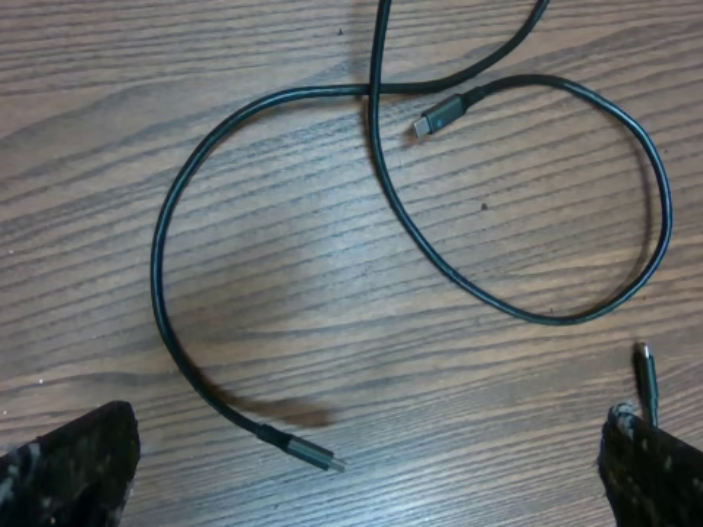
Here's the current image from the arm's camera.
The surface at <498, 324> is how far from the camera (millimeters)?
approx. 246 millimeters
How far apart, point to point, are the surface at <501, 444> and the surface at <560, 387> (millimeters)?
approx. 44 millimeters
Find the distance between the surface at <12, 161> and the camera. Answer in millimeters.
approx. 215 millimeters
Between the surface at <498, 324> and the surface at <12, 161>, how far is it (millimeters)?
approx. 240 millimeters
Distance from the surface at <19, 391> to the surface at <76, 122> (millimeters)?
approx. 122 millimeters
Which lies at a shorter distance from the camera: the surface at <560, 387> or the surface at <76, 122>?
the surface at <76, 122>
